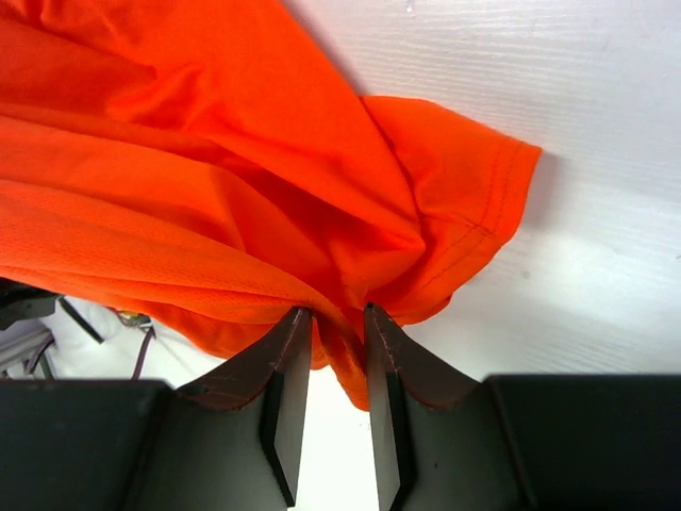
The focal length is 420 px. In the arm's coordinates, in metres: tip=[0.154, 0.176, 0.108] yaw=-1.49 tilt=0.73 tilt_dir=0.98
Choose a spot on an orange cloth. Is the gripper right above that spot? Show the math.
Orange cloth: at (199, 180)
Spot straight below the gripper: (426, 243)
Error right in the image ≈ -0.095 m
Error up in the image ≈ 0.030 m
Image right, in the arm's axes = (cos(yaw), sin(yaw)) = (cos(-1.49), sin(-1.49)) = (0.081, -0.997)
Image up, in the arm's axes = (-sin(yaw), cos(yaw)) = (0.997, 0.081)
Move = error right × image right + error up × image up = -0.095 × (0.081, -0.997) + 0.030 × (0.997, 0.081) = (0.022, 0.097) m
Target = tip + move = (0.154, 0.176) + (0.022, 0.097) = (0.176, 0.273) m
Length of the move = √(0.022² + 0.097²) = 0.099 m
Lined up (within 0.02 m)? 0.099 ≥ 0.02, so no
